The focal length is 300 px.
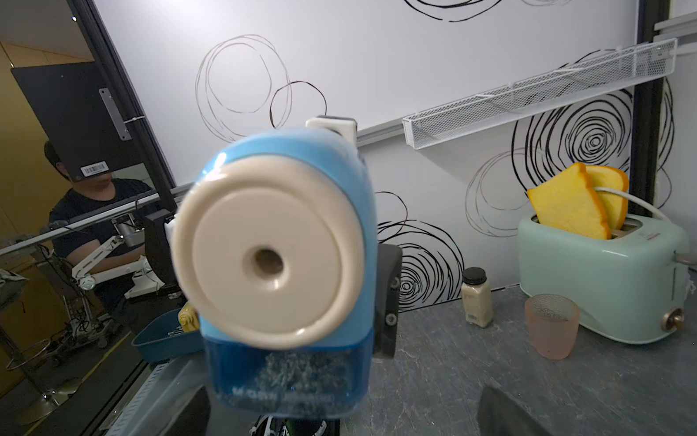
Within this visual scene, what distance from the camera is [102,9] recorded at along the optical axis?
0.58 meters

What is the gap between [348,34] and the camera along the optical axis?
0.59m

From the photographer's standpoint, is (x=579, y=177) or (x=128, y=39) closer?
(x=579, y=177)

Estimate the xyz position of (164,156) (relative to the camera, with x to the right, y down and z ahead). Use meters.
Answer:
(-0.412, -0.126, 0.661)

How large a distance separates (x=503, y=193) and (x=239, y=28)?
64.8cm

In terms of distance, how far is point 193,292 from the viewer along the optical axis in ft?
0.24

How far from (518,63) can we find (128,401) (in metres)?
1.08

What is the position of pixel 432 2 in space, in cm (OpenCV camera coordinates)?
(15.7, -37.4, 57.7)

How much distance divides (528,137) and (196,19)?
71.6 cm

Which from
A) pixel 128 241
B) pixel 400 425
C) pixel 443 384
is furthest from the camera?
pixel 128 241

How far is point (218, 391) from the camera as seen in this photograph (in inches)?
3.62

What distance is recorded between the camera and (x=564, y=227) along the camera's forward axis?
21.01 inches

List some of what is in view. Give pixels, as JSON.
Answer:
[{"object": "tray", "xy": [292, 379]}]

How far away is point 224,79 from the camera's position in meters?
0.62

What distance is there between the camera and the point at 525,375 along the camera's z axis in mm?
471

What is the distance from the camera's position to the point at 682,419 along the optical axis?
36.4 centimetres

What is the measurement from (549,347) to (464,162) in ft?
1.22
